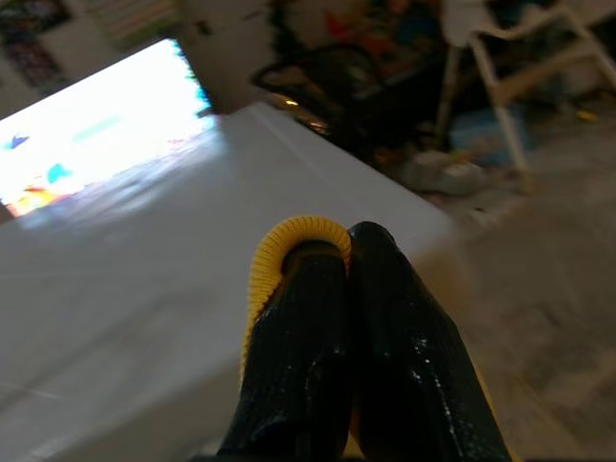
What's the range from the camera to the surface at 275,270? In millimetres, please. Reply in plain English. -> I'd say 78mm.
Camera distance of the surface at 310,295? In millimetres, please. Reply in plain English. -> It's 65mm away.
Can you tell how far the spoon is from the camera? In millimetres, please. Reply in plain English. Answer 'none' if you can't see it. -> none
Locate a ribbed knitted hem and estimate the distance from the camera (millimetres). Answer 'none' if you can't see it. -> 288,232, 82mm
